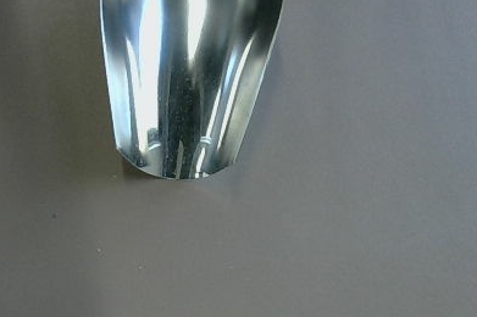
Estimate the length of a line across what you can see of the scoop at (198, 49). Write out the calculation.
Physical span ≈ 9.1 cm
Opposite edges: (103, 49), (271, 49)
Span in the image = 271 − 103 = 168 px
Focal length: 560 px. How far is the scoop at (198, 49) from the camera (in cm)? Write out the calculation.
Depth = focal length × physical span ÷ span in the image = 560 × 9.1 ÷ 168 = 30.3 cm
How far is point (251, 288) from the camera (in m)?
0.333
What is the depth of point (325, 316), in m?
0.332
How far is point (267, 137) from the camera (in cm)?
33.3
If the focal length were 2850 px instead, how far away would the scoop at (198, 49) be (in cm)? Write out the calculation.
Depth = focal length × physical span ÷ span in the image = 2850 × 9.1 ÷ 168 = 154.4 cm
